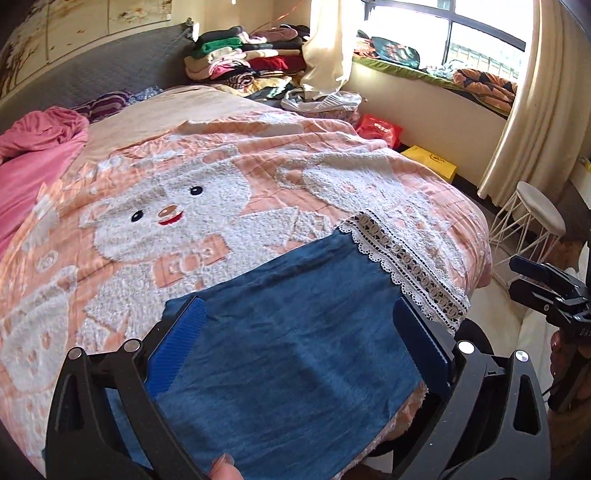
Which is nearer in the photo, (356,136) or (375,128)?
(356,136)

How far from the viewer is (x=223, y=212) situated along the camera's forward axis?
344 mm

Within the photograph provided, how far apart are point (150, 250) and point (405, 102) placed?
5.840 ft

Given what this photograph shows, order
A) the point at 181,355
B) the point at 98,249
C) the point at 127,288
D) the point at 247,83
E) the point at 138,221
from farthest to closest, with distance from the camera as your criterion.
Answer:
the point at 247,83
the point at 138,221
the point at 98,249
the point at 127,288
the point at 181,355

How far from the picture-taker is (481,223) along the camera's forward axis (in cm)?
37.4

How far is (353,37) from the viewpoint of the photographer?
1.23 metres

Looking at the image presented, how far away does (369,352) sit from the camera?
209 millimetres

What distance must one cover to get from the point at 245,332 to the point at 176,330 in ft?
0.45

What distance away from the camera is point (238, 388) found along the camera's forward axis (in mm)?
174

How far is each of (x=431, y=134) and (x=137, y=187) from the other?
1.72 m

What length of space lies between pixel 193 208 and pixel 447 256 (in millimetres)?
407

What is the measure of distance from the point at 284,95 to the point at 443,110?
1.18 metres

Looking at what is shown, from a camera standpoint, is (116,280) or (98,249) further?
(98,249)

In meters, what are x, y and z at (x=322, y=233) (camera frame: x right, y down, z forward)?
(0.036, -0.009, 0.316)

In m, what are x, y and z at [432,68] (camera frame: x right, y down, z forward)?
(1.094, -1.360, 1.228)

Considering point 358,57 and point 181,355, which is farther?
point 358,57

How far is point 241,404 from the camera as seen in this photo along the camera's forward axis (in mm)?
166

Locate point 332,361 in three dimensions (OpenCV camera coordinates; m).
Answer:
(0.036, 0.117, 0.201)

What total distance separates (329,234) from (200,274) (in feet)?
0.58

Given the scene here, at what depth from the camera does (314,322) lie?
0.741ft

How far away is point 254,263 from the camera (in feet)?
0.91

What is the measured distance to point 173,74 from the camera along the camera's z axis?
1391 mm

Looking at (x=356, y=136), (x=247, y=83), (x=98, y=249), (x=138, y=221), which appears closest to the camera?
(x=98, y=249)
